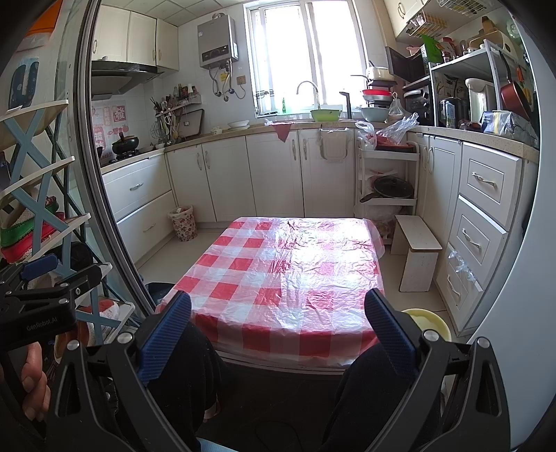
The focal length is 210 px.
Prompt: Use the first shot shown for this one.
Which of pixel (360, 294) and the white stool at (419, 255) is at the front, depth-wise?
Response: pixel (360, 294)

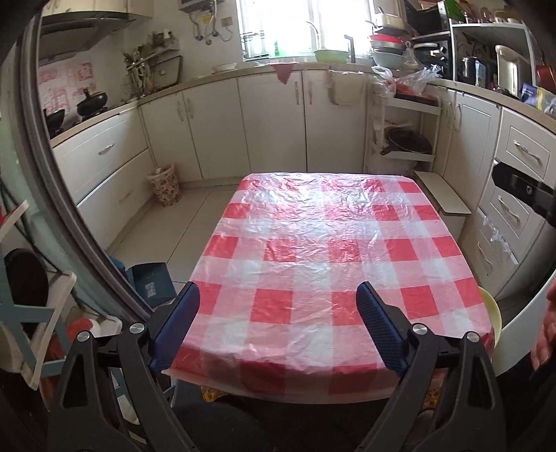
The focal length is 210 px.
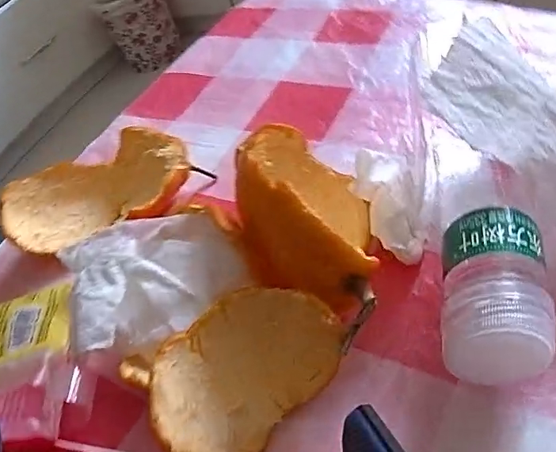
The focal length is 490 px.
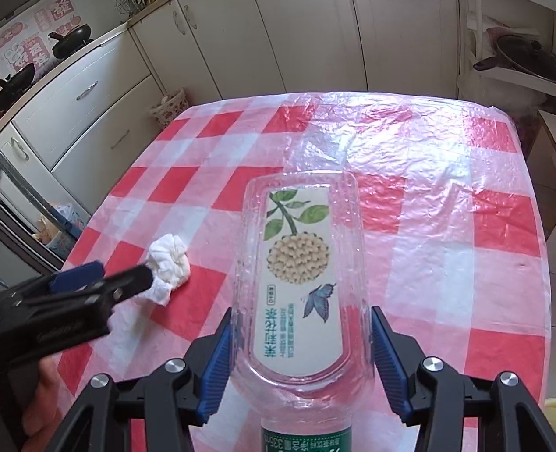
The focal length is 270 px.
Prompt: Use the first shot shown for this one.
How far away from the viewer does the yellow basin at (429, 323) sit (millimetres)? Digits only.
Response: 491

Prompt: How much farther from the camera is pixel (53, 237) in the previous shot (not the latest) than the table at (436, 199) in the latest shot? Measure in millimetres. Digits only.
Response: 83

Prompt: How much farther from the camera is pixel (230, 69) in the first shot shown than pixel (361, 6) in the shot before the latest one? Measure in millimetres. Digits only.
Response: 1110

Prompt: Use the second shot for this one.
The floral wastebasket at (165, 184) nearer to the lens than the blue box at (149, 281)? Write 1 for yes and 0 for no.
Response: 0

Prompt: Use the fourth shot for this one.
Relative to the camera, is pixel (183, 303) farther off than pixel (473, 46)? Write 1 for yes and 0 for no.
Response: 0

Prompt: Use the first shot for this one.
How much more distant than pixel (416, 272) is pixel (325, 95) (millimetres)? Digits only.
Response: 784

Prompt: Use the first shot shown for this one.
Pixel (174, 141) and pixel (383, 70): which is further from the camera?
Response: pixel (174, 141)

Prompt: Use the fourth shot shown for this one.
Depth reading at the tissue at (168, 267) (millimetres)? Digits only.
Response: 195

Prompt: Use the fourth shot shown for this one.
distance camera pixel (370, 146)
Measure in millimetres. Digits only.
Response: 231

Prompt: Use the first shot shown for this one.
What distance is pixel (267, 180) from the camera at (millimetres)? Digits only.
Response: 1493

